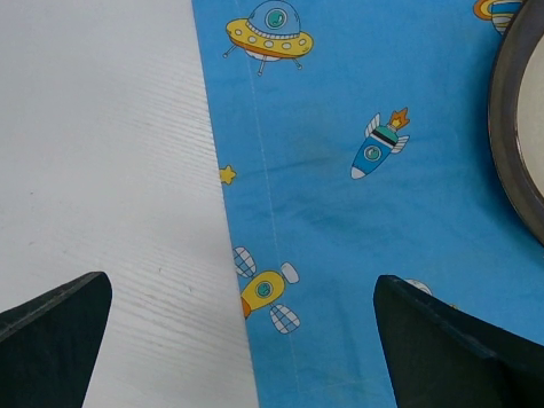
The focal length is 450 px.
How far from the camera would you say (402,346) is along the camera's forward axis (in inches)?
4.78

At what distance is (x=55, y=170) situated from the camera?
0.964 feet

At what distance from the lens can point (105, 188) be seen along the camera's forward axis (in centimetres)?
29.5

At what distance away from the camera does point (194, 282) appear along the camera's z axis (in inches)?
11.65

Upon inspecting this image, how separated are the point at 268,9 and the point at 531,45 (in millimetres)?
167

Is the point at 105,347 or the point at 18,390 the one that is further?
the point at 105,347

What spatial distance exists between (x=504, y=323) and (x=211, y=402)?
207 millimetres

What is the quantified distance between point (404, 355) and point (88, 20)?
0.939ft

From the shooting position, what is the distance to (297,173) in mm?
299

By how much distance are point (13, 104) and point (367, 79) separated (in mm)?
235

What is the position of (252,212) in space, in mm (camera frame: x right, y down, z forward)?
(-13, 6, 297)

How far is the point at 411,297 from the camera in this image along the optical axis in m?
0.118

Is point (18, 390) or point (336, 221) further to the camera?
point (336, 221)

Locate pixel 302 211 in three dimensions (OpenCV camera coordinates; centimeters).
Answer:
(2.0, 0.5, 29.8)

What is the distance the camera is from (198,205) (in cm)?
29.7

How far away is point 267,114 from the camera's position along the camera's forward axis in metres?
0.299

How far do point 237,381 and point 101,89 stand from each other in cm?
21.5

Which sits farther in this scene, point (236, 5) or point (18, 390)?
point (236, 5)

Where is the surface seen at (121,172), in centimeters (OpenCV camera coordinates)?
(-9.9, -2.1, 29.5)

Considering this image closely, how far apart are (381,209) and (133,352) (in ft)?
0.633

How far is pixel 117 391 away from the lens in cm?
29.4
